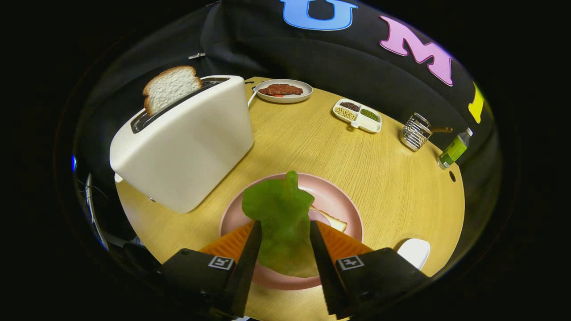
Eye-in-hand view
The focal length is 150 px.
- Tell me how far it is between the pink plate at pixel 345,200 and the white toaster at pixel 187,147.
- 0.228 meters
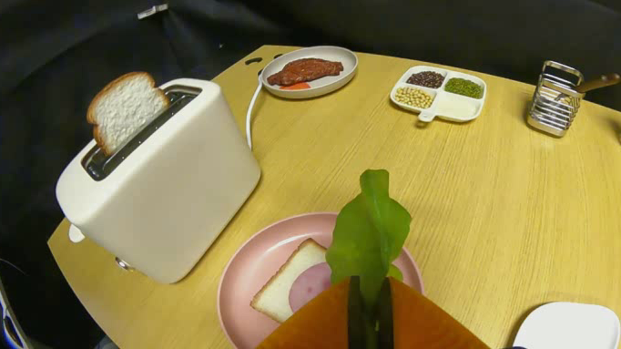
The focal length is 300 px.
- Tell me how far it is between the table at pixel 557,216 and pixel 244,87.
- 0.628 meters
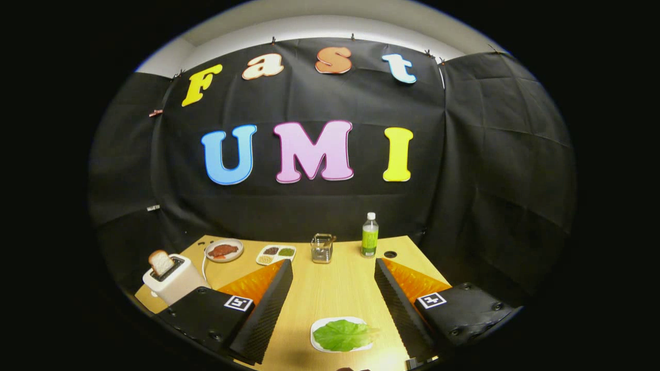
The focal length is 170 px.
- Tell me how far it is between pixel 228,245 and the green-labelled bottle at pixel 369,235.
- 0.632 meters
